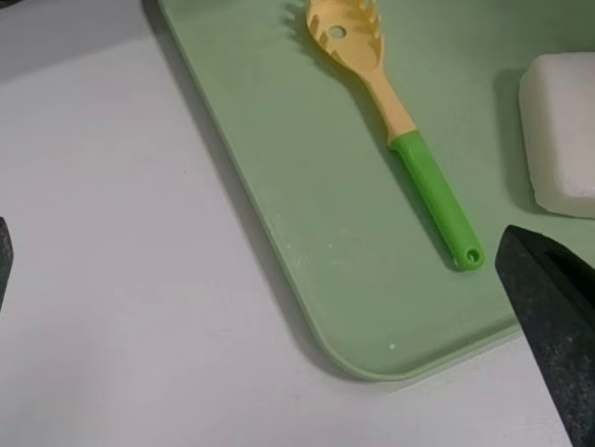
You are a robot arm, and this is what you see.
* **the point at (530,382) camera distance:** 324mm.
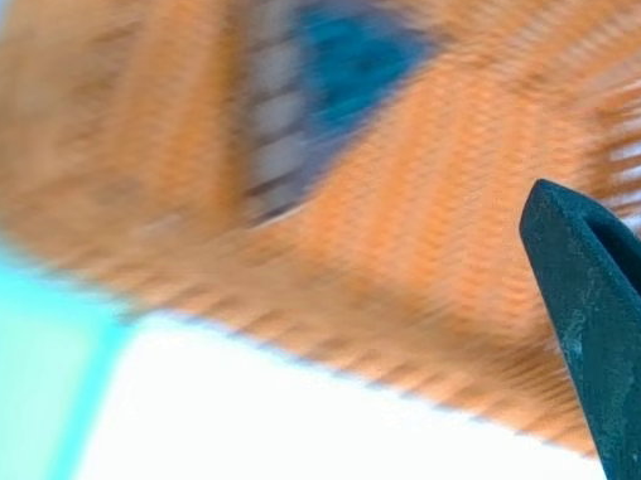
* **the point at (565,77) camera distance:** 392mm.
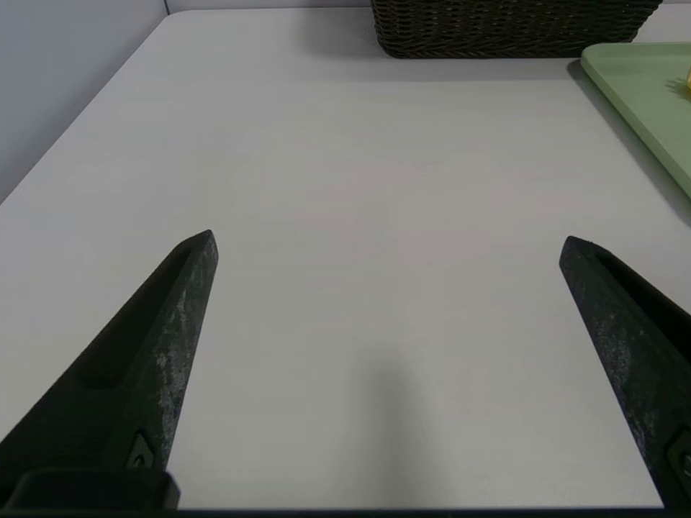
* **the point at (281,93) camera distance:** 391mm.
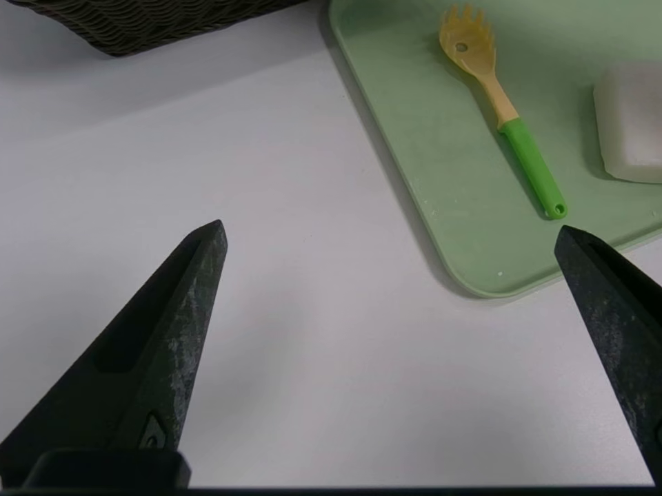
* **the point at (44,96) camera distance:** 331mm.
